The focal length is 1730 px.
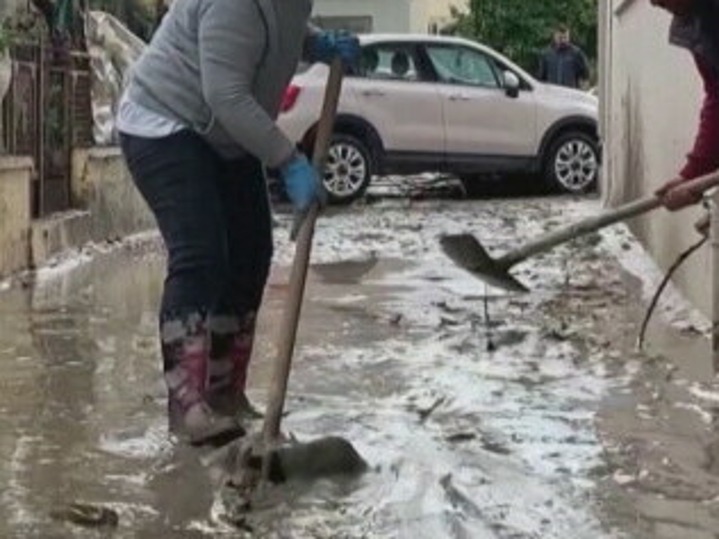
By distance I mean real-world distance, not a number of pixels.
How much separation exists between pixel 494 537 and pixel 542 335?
132 inches

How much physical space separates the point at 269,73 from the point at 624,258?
20.1ft

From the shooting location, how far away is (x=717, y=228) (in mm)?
5917

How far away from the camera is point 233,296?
15.8 feet

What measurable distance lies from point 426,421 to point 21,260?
214 inches

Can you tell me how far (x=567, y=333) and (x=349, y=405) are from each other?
193cm

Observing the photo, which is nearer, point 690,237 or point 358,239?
point 690,237

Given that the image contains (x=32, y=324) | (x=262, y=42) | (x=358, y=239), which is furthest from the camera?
(x=358, y=239)

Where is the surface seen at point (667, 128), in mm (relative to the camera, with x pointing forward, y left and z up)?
(8342, -1469, 677)

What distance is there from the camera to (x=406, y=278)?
30.2 ft

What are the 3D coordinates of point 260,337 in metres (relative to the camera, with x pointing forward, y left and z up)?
(6.96, 0.40, -0.27)

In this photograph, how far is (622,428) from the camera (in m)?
4.90

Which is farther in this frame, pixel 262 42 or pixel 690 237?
pixel 690 237

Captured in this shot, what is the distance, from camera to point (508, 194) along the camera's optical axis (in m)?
17.2

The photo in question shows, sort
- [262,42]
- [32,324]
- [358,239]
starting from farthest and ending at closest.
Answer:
[358,239] → [32,324] → [262,42]

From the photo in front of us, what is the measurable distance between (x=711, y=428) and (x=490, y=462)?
773 mm

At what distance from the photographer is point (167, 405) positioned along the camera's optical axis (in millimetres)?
5198

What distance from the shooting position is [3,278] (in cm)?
955

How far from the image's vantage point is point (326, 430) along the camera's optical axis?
4.84m

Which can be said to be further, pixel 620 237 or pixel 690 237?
pixel 620 237

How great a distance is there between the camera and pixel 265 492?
4060mm

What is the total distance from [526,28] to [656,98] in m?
24.3

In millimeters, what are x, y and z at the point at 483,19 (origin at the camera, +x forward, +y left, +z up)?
(33562, -2392, 4859)
